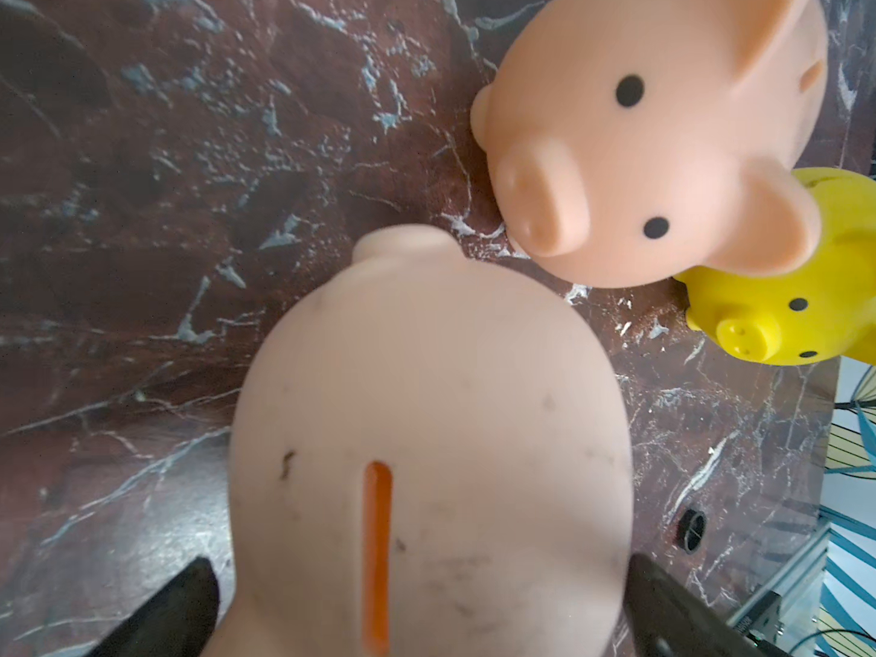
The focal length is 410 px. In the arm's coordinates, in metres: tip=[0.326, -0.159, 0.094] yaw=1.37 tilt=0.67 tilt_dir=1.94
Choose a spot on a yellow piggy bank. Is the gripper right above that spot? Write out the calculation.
Yellow piggy bank: at (811, 315)
Spot straight below the gripper: (308, 458)
Offset right in the picture ≈ 0.250 m
Offset up in the picture ≈ 0.047 m
Picture right, in the arm's axes = (cos(yaw), sin(yaw)) = (cos(1.37), sin(1.37)) = (0.199, 0.980)
Picture up, in the arm's axes = (-sin(yaw), cos(yaw)) = (-0.980, 0.199)
Move = offset right × picture right + offset up × picture up = 0.250 × (0.199, 0.980) + 0.047 × (-0.980, 0.199) = (0.004, 0.254) m
Target = tip + move = (0.326, -0.159) + (0.004, 0.254) = (0.330, 0.095) m
Length of the move = √(0.004² + 0.254²) = 0.254 m
Lined up (within 0.02 m)? 0.254 ≥ 0.02, so no
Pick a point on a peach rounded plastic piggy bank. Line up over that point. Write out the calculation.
Peach rounded plastic piggy bank: at (646, 111)
Spot straight below the gripper: (308, 458)
Offset right in the picture ≈ 0.067 m
Offset up in the picture ≈ 0.106 m
Picture right, in the arm's axes = (cos(yaw), sin(yaw)) = (cos(1.37), sin(1.37)) = (0.199, 0.980)
Picture up, in the arm's axes = (-sin(yaw), cos(yaw)) = (-0.980, 0.199)
Move = offset right × picture right + offset up × picture up = 0.067 × (0.199, 0.980) + 0.106 × (-0.980, 0.199) = (-0.091, 0.087) m
Target = tip + move = (0.326, -0.159) + (-0.091, 0.087) = (0.235, -0.072) m
Length of the move = √((-0.091)² + 0.087²) = 0.126 m
Lined up already (within 0.02 m)? 0.126 ≥ 0.02, so no
